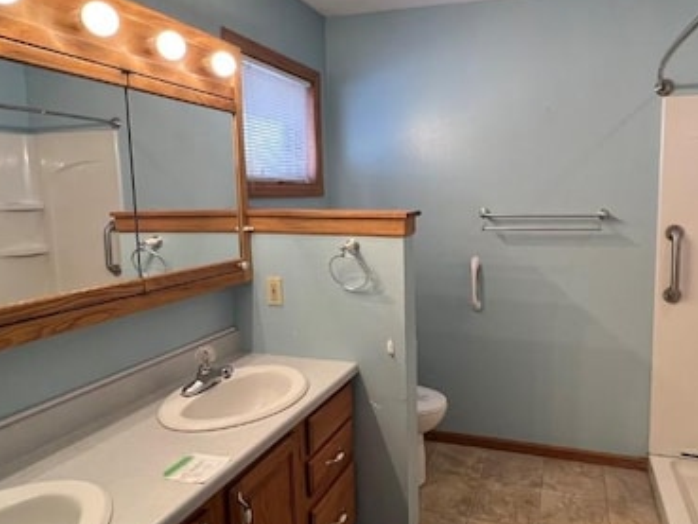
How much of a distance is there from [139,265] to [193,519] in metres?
0.84

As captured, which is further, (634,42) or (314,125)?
(314,125)

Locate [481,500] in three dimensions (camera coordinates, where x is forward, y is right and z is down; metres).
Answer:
(2.32, 0.69, 1.21)

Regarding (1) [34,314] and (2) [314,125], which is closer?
(1) [34,314]

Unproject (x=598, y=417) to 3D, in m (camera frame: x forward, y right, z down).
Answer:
(2.47, 1.44, 0.89)

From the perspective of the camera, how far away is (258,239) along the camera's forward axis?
2.07 meters

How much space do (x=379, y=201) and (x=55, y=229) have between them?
5.83 ft

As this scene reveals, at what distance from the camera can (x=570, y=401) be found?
2534mm

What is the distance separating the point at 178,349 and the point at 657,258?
2300 mm

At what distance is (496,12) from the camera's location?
96.8 inches

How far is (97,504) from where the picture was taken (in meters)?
1.15

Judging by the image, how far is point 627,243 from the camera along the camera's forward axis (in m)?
2.30

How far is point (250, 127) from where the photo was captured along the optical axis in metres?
2.43

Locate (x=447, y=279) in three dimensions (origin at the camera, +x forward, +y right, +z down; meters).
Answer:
(2.77, 0.62, 0.10)

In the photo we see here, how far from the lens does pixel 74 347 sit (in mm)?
1558

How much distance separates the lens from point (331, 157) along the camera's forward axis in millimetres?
3011

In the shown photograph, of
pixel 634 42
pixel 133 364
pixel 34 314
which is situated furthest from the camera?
pixel 634 42

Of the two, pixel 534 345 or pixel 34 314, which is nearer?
pixel 34 314

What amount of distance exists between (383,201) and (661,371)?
187 cm

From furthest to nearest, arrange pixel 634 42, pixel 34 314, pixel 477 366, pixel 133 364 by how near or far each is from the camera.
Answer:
pixel 477 366 → pixel 634 42 → pixel 133 364 → pixel 34 314

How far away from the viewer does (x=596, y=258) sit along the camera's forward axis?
238 cm

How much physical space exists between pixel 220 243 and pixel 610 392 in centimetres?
217

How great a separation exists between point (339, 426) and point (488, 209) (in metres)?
1.47
